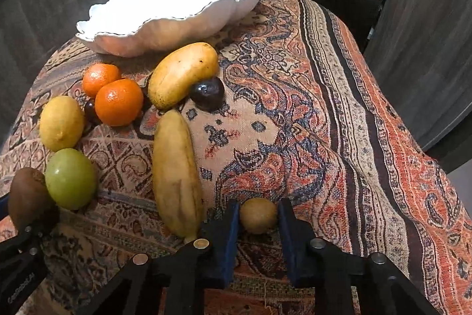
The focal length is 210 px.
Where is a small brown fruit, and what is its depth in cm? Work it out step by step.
Location: (258, 215)
Edge pixels: (258, 197), (258, 234)
Size in pixels = 234 − 197 = 37 px
Actual size ≈ 2.2 cm
Distance from the camera = focal length × actual size / size in pixels = 210 × 2.2 / 37 = 12.5 cm
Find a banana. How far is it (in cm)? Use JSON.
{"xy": [176, 186], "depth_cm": 11.3}
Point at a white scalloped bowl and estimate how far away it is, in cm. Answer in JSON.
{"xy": [176, 8], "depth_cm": 26.6}
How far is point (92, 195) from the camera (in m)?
0.12
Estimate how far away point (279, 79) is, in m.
0.18
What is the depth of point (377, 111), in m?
0.17
